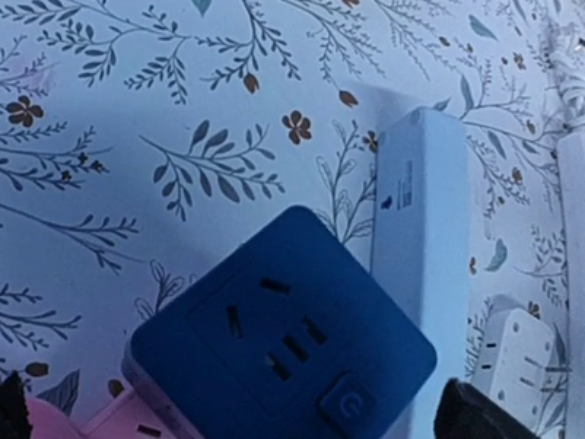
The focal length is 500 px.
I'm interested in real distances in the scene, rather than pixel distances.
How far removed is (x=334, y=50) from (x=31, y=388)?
0.738 feet

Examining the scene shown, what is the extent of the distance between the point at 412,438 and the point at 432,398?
18 mm

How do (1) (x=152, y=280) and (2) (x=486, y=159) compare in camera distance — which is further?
(2) (x=486, y=159)

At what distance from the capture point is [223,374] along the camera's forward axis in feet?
0.350

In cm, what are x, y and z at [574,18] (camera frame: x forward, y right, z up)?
(45.9, 31.7, 20.9)

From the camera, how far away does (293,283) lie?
0.394 ft

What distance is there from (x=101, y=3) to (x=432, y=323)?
8.09 inches

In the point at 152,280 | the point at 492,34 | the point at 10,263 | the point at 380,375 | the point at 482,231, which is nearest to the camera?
the point at 380,375

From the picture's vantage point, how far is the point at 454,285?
0.208m

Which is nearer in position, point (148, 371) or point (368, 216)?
point (148, 371)

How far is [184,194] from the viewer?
205 mm

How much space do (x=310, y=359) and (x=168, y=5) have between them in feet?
0.609

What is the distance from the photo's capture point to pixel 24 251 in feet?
0.551

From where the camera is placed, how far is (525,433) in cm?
7.7

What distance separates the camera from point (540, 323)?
0.276 meters

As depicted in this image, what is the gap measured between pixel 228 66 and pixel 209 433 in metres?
0.177

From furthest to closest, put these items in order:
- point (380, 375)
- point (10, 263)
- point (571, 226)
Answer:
point (571, 226) > point (10, 263) > point (380, 375)

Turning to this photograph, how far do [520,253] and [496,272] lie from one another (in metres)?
0.030

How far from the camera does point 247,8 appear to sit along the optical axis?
0.803ft

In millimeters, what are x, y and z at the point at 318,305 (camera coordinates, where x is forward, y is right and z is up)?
(121, 7, -21)

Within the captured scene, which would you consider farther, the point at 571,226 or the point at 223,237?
the point at 571,226

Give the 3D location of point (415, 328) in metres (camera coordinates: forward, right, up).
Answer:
(0.130, 0.033, -0.030)

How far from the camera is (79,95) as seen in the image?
0.627ft
